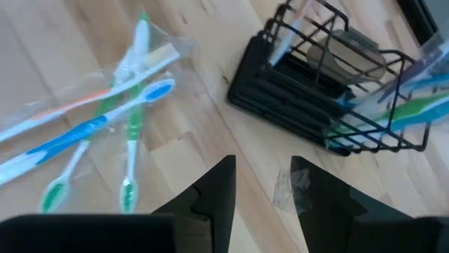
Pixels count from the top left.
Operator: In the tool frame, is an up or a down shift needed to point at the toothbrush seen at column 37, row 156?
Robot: Down.
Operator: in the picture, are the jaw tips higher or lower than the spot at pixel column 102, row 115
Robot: Lower.
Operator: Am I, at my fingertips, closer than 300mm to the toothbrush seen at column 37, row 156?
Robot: Yep.
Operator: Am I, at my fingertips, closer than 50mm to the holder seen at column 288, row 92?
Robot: Nope.
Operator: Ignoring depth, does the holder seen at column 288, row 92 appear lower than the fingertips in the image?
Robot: Nope.
